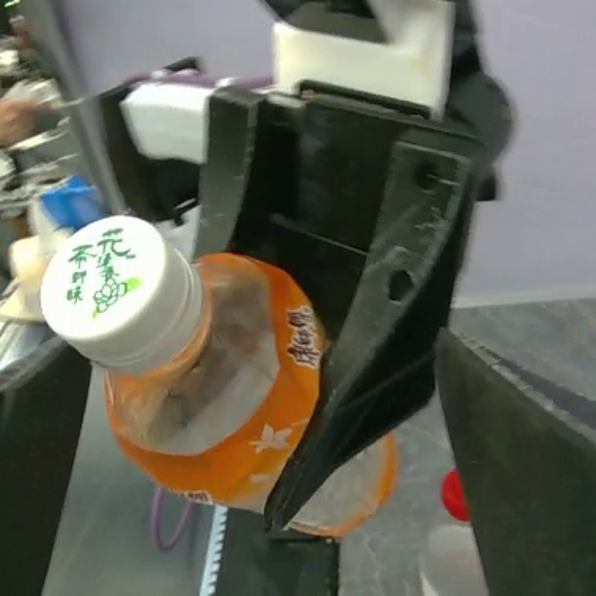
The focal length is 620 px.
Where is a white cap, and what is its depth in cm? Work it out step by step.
Position in the image: (123, 296)
Edges: (66, 241), (179, 353)
Apparent span = √((179 - 66)² + (353 - 241)²) = 159 px
Actual span ≈ 3.3 cm
Distance from the camera = focal length · actual span / apparent span = 620 · 3.3 / 159 = 12.9 cm
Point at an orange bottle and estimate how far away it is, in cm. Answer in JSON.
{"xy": [206, 348], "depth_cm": 14.6}
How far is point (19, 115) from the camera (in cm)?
122.5
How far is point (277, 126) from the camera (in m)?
0.212
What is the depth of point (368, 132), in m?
0.192
